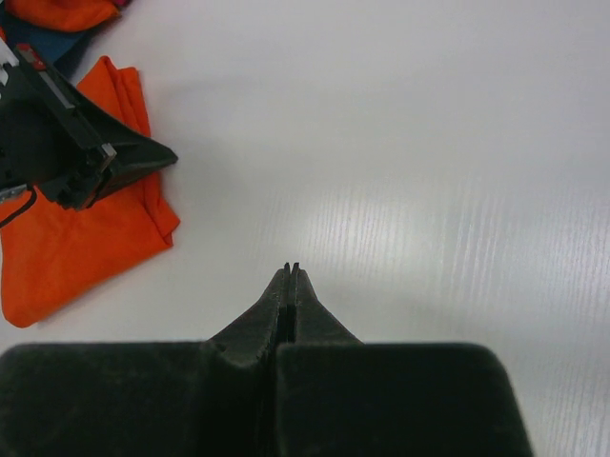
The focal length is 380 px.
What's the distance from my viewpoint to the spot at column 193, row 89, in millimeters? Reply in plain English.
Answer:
Along the camera's viewing axis, the spot at column 193, row 89 is 361 mm out.
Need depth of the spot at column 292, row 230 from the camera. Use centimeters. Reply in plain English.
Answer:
From the lens, the spot at column 292, row 230 is about 29.8 cm away.
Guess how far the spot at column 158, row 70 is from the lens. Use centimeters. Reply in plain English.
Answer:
The camera sees the spot at column 158, row 70 at a depth of 38.5 cm.
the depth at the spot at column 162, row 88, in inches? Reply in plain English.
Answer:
Relative to the camera, the spot at column 162, row 88 sits at a depth of 14.9 in.
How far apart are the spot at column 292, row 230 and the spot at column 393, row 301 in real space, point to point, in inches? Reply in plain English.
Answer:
The spot at column 393, row 301 lies at a distance from the spot at column 292, row 230 of about 3.7 in.
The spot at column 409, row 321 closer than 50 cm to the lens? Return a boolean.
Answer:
True
